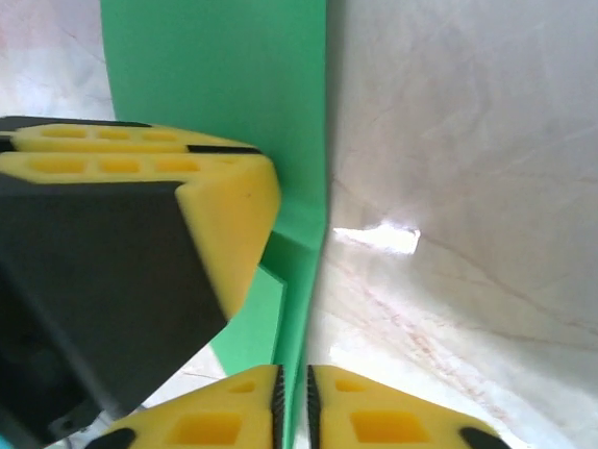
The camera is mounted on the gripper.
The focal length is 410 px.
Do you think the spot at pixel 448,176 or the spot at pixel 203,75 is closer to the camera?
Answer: The spot at pixel 448,176
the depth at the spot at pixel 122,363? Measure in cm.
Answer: About 8.2 centimetres
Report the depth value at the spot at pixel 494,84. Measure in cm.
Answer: About 7.7 centimetres
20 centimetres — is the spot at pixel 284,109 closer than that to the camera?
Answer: Yes
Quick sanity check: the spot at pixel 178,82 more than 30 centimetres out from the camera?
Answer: No
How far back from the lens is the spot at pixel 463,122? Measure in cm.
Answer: About 8.3 centimetres
